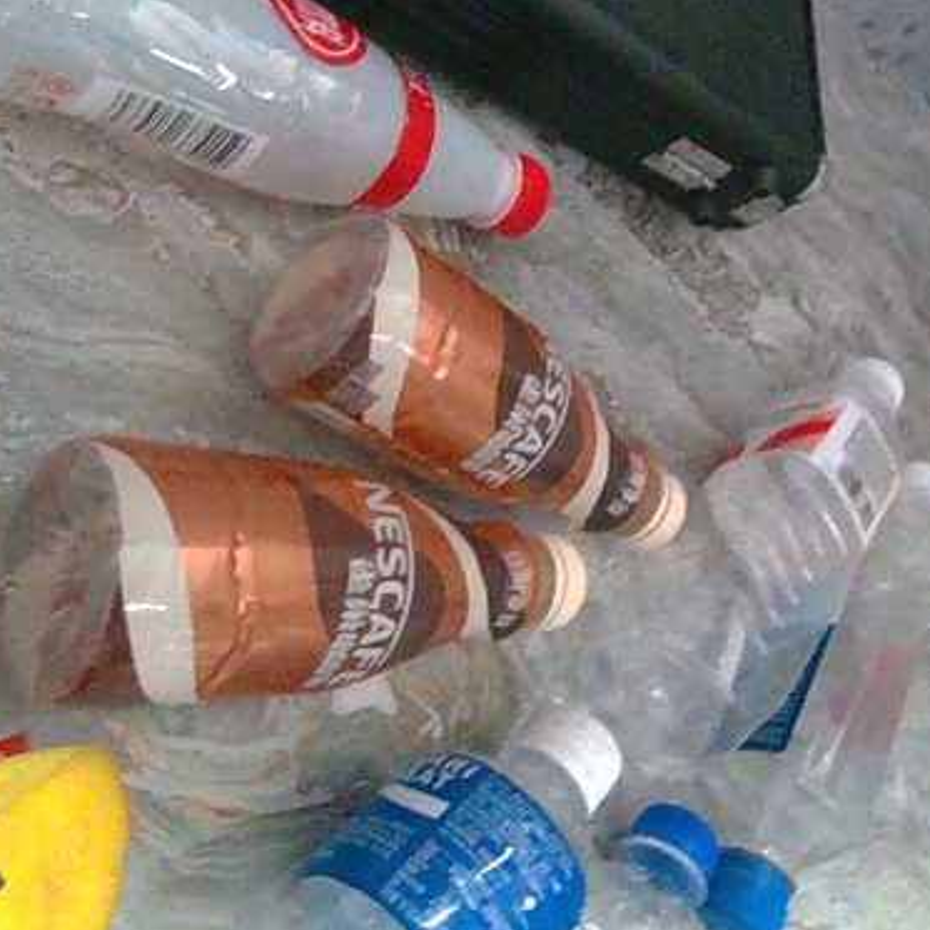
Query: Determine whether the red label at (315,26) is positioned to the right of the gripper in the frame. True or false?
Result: false
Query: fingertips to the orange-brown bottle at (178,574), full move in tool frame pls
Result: left: 8.3 cm, then down: 3.7 cm, then forward: 9.3 cm
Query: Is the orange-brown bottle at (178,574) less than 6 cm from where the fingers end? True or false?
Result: false
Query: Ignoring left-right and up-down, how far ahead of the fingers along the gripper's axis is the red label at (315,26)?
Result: ~21.9 cm
